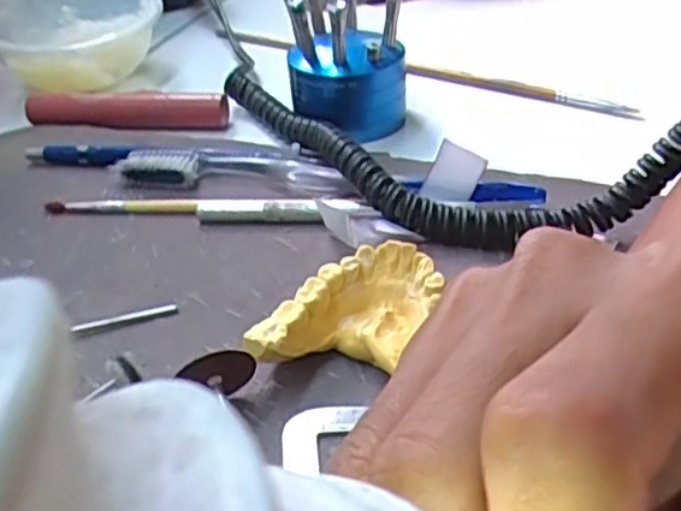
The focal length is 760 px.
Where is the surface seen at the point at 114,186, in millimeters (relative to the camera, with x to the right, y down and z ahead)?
(-102, -31, 348)

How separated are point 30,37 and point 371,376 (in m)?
0.292

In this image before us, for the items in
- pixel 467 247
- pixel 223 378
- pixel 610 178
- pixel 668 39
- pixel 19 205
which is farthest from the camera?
pixel 610 178

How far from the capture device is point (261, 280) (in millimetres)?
286

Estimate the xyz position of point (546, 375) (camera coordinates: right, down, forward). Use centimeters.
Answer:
(2.6, 1.5, 9.6)

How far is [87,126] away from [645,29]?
0.456 meters

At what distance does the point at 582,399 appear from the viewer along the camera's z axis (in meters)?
0.090

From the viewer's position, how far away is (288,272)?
28.9cm

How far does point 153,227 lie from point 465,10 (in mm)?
345

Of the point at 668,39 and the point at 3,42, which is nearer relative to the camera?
the point at 3,42

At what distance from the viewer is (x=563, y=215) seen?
287 millimetres

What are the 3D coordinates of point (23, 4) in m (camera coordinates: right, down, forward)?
(-0.180, -0.143, 0.439)

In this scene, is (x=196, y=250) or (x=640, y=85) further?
(x=640, y=85)

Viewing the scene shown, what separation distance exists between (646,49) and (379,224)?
18.28 inches

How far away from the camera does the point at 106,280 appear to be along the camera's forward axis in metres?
0.293

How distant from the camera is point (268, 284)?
284mm

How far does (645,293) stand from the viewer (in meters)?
0.111

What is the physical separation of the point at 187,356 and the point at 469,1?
401 mm

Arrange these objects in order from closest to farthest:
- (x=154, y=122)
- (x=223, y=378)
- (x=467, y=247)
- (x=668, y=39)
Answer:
(x=223, y=378) < (x=467, y=247) < (x=154, y=122) < (x=668, y=39)

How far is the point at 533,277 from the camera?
0.422ft

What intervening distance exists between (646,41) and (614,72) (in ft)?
0.202

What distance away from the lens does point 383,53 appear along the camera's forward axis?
36.3cm
